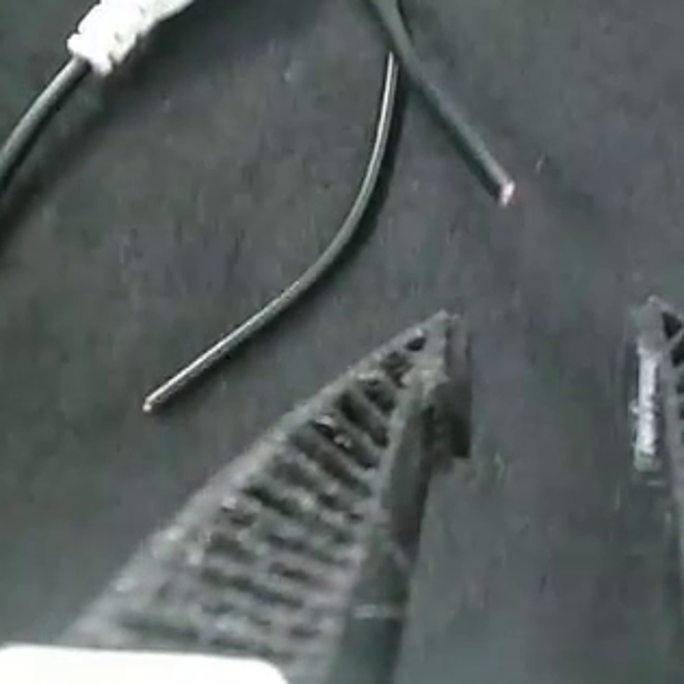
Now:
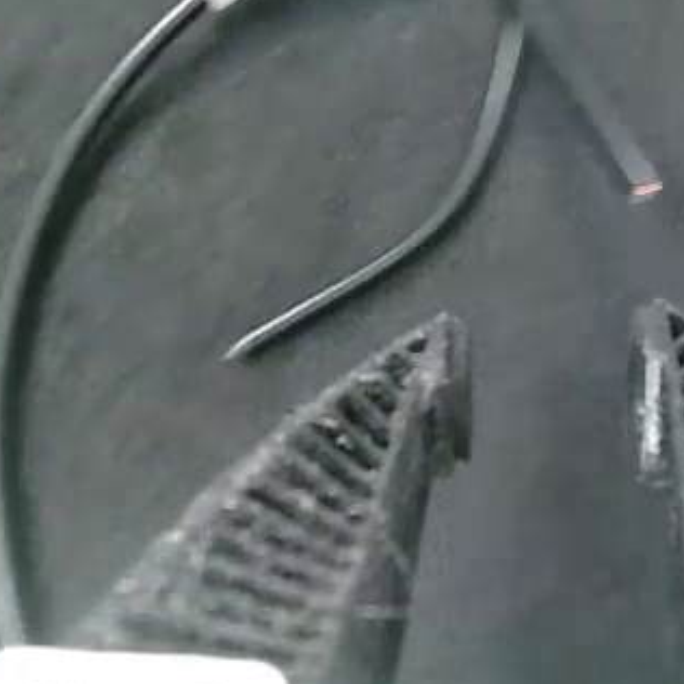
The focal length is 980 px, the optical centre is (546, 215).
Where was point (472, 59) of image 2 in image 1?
[356, 89]
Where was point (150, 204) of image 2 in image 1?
[51, 276]
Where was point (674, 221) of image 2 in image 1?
[569, 221]
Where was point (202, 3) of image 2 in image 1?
[85, 67]
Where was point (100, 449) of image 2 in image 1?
[28, 518]
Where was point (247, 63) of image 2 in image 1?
[133, 125]
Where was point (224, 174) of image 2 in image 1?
[120, 236]
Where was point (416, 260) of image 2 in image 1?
[319, 294]
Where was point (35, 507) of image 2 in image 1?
out of view
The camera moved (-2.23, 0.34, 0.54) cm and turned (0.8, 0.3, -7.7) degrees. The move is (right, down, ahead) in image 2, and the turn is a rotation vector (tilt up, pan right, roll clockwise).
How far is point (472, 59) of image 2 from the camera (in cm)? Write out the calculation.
In image 1: (356, 89)
Lens distortion: small
Corrected for the turn = (356, 89) rotated by (-0.8, -0.3, 7.7) degrees = (369, 78)
Shift in x = 369 - 472 = -103 px
Pixels from centre = 369 - 546 = -177 px
Depth = (focal length * move right - pixels from centre * move ahead) / shift = (980 * (-2.23) - (-177) * 0.54) / (-103) = (-2185.4 - (-95.58)) / (-103) = -2089.82 / (-103) = 20.3 cm
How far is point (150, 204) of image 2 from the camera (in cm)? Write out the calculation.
In image 1: (51, 276)
Lens distortion: small
Corrected for the turn = (51, 276) rotated by (-0.8, -0.3, 7.7) degrees = (40, 222)
Shift in x = 40 - 150 = -110 px
Pixels from centre = 40 - 546 = -506 px
Depth = (focal length * move right - pixels from centre * move ahead) / shift = (980 * (-2.23) - (-506) * 0.54) / (-110) = (-2185.4 - (-273.24)) / (-110) = -1912.16 / (-110) = 17.4 cm
